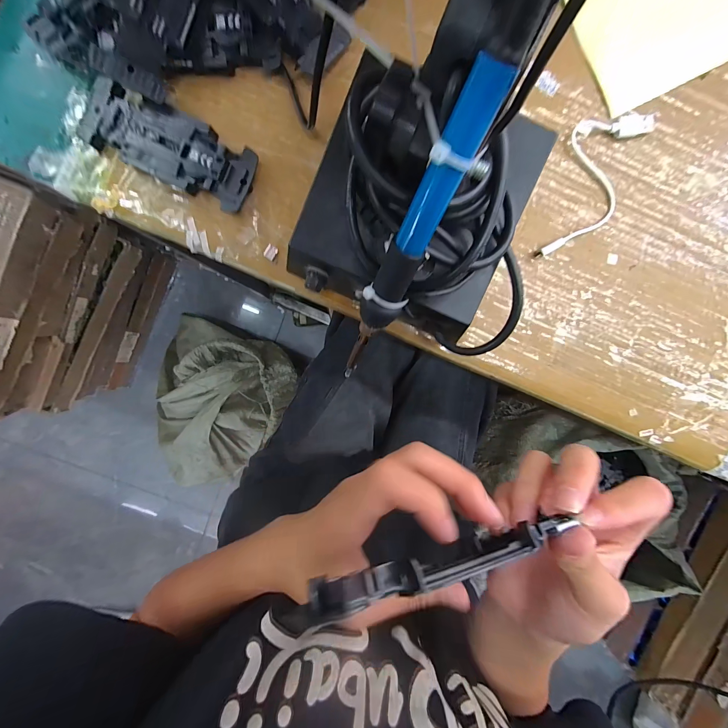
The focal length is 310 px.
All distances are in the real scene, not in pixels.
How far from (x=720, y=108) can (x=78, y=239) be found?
935mm

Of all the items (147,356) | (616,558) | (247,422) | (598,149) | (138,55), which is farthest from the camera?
(147,356)

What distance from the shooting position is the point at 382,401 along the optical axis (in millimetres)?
411

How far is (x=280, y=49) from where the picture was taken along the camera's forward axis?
21.4 cm

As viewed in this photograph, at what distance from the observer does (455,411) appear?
0.383 metres

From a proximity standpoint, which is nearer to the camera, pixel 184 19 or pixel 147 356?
pixel 184 19

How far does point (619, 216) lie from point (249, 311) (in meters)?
1.006

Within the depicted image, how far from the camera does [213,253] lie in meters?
0.236

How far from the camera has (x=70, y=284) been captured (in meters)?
0.649

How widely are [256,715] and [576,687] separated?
1.454 metres

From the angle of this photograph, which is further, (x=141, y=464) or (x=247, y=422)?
(x=141, y=464)

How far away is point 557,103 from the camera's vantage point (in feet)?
0.745

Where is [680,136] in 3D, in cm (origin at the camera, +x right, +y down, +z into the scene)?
(23.8, -17.1, 23.1)

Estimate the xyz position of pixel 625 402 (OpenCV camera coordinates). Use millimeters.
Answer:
(209, 31, 245)

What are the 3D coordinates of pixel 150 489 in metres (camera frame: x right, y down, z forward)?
(-0.750, 0.441, 1.078)

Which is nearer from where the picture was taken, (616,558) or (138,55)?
(616,558)

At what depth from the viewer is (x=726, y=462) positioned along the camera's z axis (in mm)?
247

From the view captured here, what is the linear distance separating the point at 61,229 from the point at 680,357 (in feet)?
3.028

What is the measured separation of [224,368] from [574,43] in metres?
0.722

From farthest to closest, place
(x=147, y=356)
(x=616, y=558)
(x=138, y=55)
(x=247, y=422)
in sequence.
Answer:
(x=147, y=356) > (x=247, y=422) > (x=138, y=55) > (x=616, y=558)

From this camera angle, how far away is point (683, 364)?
0.238 m

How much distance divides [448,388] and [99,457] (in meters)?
1.246

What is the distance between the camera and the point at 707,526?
25.99 inches
